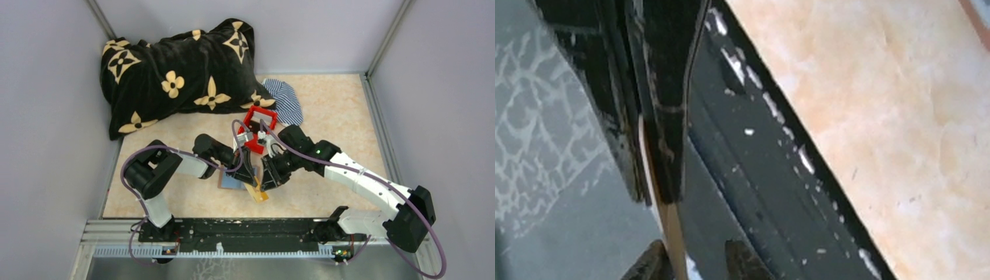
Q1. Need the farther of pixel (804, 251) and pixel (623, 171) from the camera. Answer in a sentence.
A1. Depth comparison of pixel (804, 251) and pixel (623, 171): the farther is pixel (804, 251).

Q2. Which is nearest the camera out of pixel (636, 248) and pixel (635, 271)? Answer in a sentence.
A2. For pixel (636, 248) versus pixel (635, 271), closer to the camera is pixel (635, 271).

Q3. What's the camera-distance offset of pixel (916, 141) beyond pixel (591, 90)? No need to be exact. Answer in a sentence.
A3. With pixel (591, 90) set to zero depth, pixel (916, 141) sits at 173 millimetres.

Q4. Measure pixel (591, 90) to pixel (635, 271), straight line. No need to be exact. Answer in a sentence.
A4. The estimated distance from pixel (635, 271) to pixel (591, 90) is 39 millimetres.

